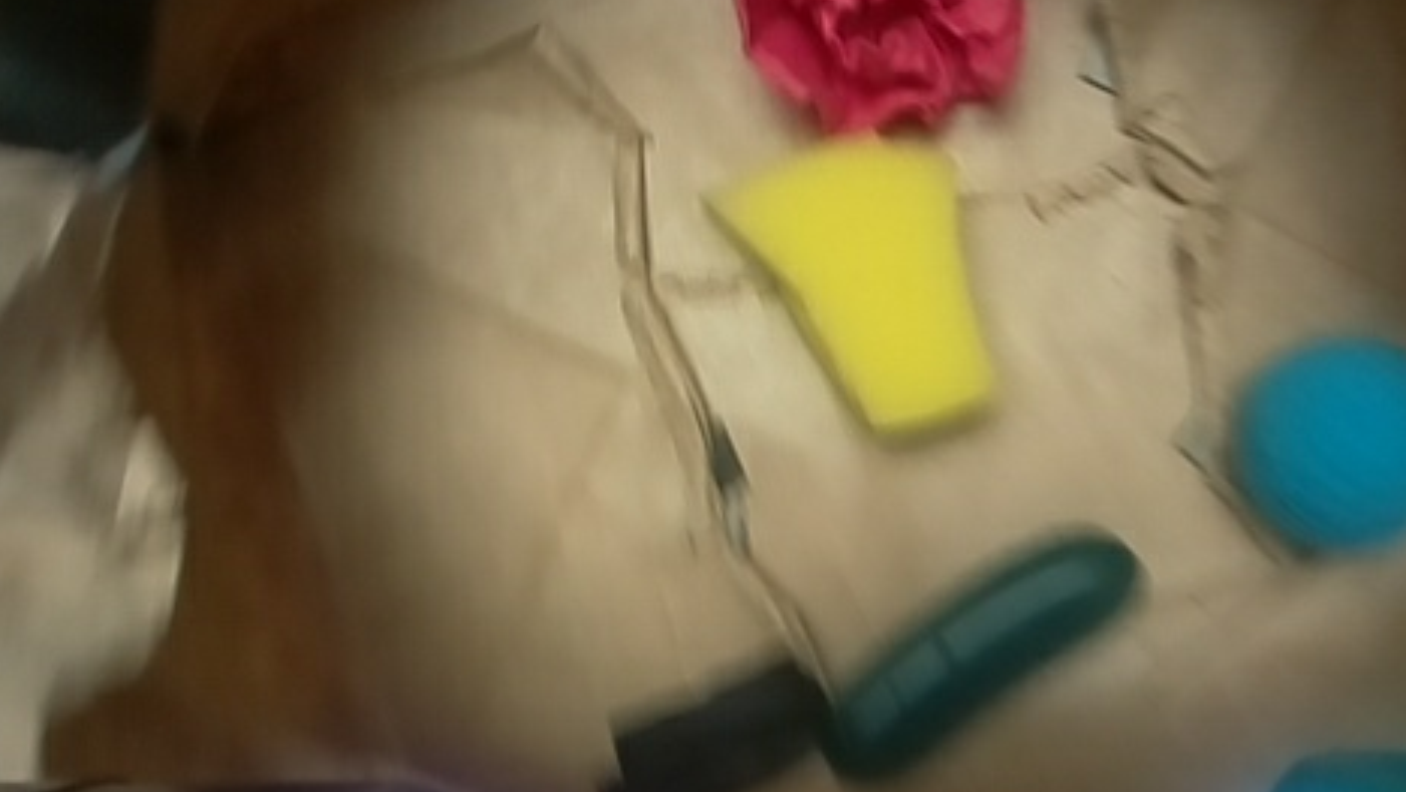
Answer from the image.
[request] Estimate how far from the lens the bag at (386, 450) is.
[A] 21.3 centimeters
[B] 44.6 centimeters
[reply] [A]
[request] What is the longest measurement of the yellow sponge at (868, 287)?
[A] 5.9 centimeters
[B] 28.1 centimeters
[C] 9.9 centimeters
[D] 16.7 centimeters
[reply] [A]
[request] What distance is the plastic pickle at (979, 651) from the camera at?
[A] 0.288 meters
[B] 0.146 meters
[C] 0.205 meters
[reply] [C]
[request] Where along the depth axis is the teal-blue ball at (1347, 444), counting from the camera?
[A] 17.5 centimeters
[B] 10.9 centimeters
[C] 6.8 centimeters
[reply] [A]
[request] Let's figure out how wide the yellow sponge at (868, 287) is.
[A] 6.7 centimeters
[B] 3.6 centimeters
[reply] [B]
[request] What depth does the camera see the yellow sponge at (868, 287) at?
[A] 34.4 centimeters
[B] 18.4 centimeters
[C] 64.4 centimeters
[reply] [B]
